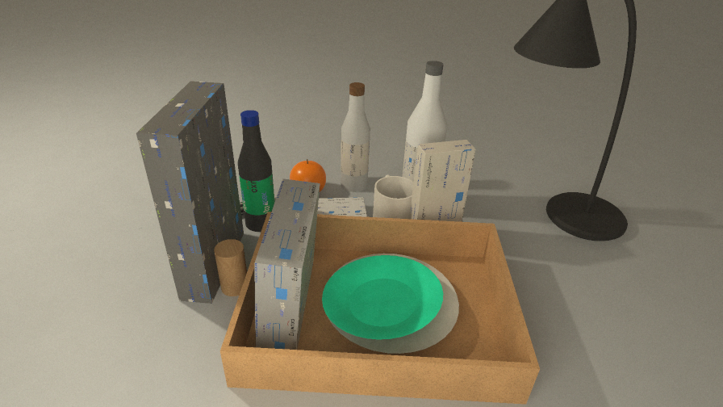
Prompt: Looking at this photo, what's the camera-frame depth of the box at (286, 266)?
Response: 59.0 centimetres

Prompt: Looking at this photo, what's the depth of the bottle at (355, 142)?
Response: 97.5 centimetres

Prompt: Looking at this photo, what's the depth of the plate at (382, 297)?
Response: 76.0 centimetres

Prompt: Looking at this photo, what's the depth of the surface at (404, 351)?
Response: 67.5 centimetres

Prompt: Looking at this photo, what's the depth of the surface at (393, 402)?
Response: 63.2 centimetres

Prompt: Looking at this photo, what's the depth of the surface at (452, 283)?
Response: 81.6 centimetres

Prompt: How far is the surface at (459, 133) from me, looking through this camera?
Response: 129.9 centimetres

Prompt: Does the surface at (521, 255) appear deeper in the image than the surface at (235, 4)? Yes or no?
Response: no

